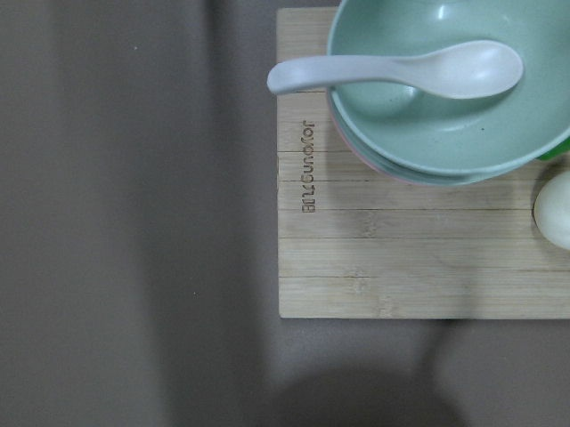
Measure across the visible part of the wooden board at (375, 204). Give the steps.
Actual size: about 19.7 cm
Opposite edges: (278, 204), (532, 204)
Size in the image = 532 - 278 = 254 px
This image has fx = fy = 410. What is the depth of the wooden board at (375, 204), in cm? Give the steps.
Depth = focal length * actual size / size in the image = 410 * 19.7 / 254 = 31.8 cm
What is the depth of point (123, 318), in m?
0.348
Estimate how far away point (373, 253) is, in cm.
32.6
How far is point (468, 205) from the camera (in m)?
0.320
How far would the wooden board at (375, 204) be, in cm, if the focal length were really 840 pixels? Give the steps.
Depth = focal length * actual size / size in the image = 840 * 19.7 / 254 = 65.1 cm
